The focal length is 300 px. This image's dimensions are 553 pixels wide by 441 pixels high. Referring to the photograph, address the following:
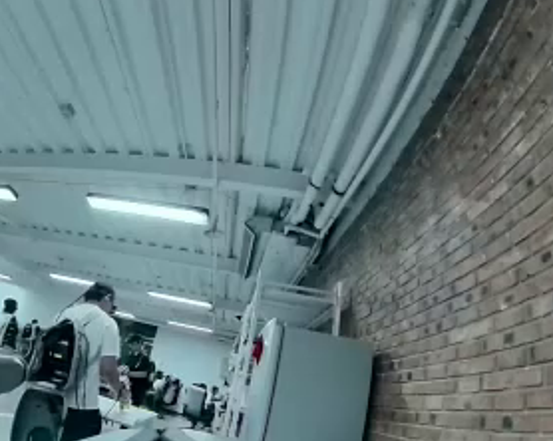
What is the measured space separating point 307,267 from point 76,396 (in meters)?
2.534

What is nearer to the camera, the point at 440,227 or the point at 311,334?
the point at 440,227

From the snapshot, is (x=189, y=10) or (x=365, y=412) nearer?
(x=365, y=412)

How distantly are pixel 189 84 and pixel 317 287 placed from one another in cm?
222.9

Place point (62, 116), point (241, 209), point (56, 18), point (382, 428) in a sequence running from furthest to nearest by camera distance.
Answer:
point (241, 209), point (62, 116), point (56, 18), point (382, 428)

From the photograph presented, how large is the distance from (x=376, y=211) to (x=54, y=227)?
4.277 m

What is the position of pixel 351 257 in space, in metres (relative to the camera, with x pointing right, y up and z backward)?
(0.581, -0.272, -2.429)

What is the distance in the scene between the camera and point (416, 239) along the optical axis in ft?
5.113

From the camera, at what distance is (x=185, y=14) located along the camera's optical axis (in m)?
1.615

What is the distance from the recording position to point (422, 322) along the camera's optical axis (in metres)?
1.319

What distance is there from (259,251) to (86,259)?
2.743m

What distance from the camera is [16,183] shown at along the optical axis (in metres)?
2.817

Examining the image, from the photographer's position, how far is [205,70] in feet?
6.363

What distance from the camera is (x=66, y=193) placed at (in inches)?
118.94

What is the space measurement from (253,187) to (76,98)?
64.09 inches

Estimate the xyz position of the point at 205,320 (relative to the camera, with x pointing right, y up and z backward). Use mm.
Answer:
(-1023, -1523, -4332)

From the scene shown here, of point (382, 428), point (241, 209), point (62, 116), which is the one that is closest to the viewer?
point (382, 428)

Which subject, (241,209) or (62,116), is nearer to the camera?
(62,116)

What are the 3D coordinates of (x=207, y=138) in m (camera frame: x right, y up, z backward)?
(-0.526, 0.682, -2.431)

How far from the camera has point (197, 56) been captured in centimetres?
185.1

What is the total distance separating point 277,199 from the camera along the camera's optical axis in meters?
3.060

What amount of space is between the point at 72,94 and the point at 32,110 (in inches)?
19.74

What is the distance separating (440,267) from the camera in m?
1.305
